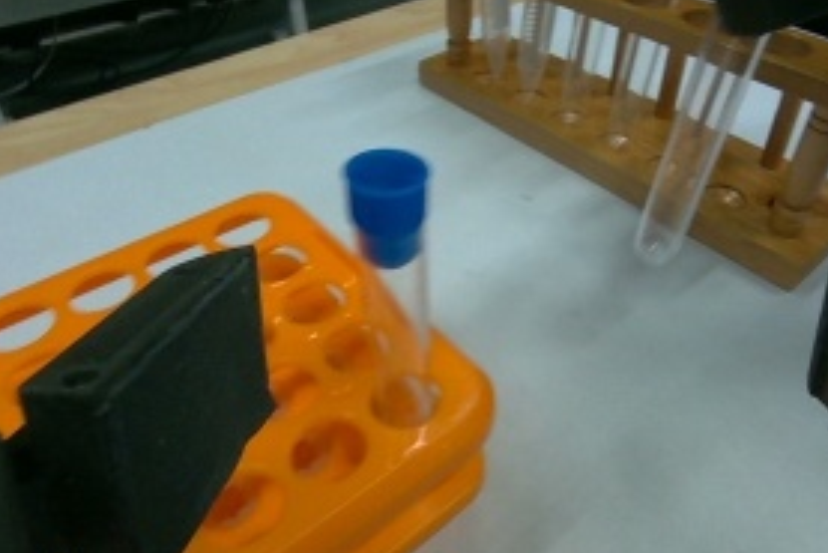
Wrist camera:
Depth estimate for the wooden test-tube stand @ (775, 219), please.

The wooden test-tube stand @ (775, 219) sits about 266 mm away.

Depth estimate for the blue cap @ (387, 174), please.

The blue cap @ (387, 174) sits about 122 mm away.

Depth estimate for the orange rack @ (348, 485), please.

The orange rack @ (348, 485) sits about 146 mm away.

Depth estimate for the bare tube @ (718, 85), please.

The bare tube @ (718, 85) sits about 150 mm away.

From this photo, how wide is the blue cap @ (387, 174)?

13 mm, roughly.

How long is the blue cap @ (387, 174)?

About 23 mm.

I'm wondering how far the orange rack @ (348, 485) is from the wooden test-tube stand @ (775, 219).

I'd say 205 mm.

